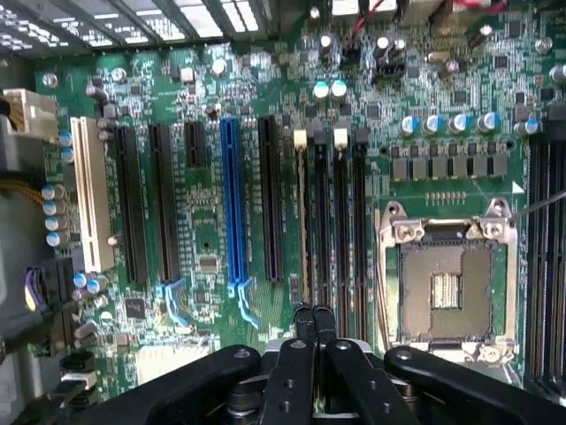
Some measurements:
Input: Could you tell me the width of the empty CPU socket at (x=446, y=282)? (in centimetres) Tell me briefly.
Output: The real-world width of the empty CPU socket at (x=446, y=282) is close to 4.8 cm.
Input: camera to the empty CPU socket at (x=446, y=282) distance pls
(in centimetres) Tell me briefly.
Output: The empty CPU socket at (x=446, y=282) appears at a camera distance of 19.3 cm.
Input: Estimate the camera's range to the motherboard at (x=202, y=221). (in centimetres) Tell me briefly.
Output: Along the camera's viewing axis, the motherboard at (x=202, y=221) is 20.2 cm out.
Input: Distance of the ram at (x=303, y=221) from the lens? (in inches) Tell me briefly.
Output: The camera is separated from the ram at (x=303, y=221) by 7.3 in.
